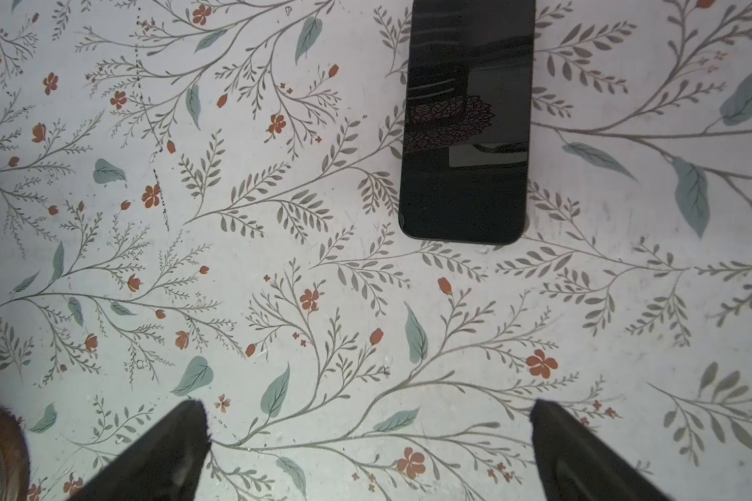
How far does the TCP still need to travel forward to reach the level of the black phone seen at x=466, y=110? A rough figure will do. 15 centimeters
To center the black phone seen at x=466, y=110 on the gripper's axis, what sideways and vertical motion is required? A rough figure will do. right by 6 centimeters, up by 6 centimeters
